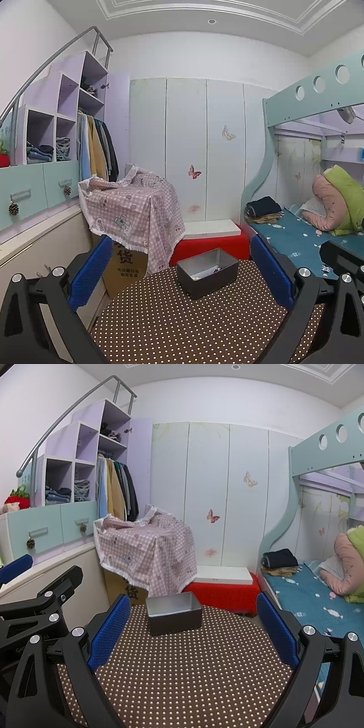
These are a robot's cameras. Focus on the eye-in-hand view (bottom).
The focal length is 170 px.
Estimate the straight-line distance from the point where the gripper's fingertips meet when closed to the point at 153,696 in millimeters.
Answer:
275

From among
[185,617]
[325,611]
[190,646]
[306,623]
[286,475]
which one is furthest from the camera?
[286,475]

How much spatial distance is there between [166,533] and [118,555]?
0.346 meters

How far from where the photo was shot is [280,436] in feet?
4.230

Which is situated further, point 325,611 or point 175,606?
point 325,611

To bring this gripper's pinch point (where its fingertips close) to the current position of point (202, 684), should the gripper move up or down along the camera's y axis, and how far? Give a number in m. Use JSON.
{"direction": "down", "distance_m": 0.237}

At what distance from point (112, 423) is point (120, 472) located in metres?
0.716

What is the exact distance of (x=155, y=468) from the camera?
1614 mm

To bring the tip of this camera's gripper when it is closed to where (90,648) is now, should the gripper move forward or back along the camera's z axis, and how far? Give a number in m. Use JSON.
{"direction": "back", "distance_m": 0.070}

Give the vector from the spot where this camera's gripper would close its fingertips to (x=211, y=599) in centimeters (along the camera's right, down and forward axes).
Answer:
(25.4, 43.5, 133.2)

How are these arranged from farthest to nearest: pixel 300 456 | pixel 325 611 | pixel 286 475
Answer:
1. pixel 286 475
2. pixel 300 456
3. pixel 325 611

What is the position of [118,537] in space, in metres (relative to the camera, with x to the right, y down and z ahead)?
(-0.404, -0.055, 1.041)

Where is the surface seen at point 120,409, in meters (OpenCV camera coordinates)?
(-0.595, -1.272, 1.168)

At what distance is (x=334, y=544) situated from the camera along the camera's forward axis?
114.1cm

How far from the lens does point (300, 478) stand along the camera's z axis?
1.326 metres

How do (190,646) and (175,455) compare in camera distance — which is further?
(175,455)

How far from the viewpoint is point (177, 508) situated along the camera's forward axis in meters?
1.682

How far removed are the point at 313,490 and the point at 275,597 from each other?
120.3 centimetres

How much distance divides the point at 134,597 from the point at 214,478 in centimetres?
125.8

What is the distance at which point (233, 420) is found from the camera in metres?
1.352

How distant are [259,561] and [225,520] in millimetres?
549

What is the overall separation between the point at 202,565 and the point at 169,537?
722mm

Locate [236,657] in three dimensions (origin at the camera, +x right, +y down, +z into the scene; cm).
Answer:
(12.4, 25.9, 32.8)

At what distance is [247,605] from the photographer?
1418 millimetres

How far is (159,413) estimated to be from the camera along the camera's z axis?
144.6cm

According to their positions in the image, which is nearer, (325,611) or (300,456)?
(325,611)

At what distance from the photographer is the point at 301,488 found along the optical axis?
1.377 m
